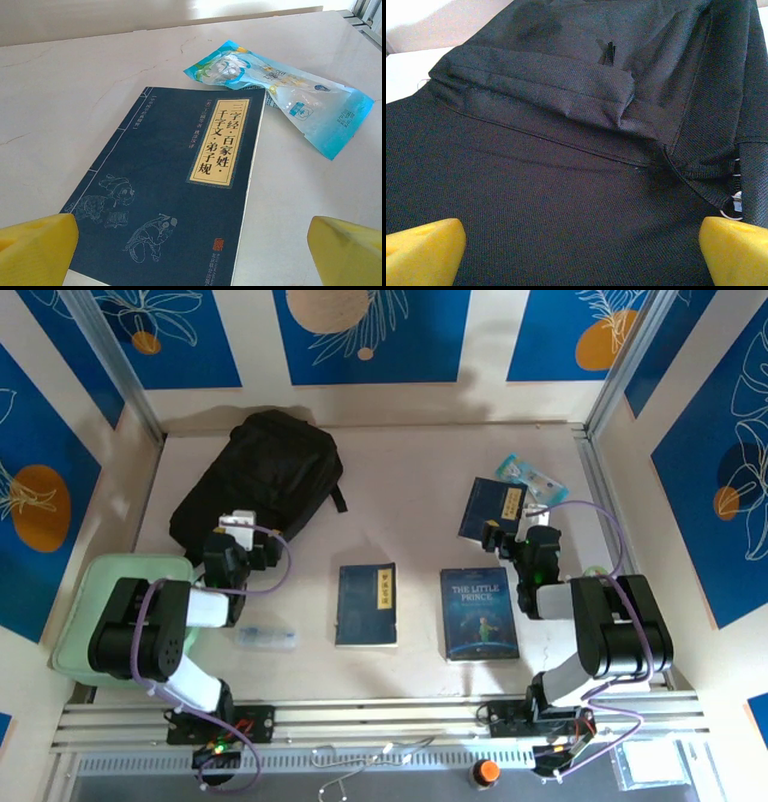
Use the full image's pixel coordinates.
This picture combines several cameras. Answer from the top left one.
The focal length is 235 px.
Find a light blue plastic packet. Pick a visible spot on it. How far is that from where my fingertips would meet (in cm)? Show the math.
Where the fingertips would meet: at (193, 227), depth: about 9.4 cm
Light blue plastic packet: at (280, 89), depth: about 22.3 cm
Forward = object depth - fingertip depth = 22.3 - 9.4 = 12.9 cm
Right of the fingertips: about 8.6 cm
Down from the fingertips: about -8.4 cm
Total distance = sqrt(forward^2 + right^2 + down^2) = sqrt(12.9^2 + 8.6^2 + (-8.4)^2) = 17.6 cm
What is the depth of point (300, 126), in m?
0.204
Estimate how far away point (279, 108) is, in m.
0.222
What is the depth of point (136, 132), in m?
0.217
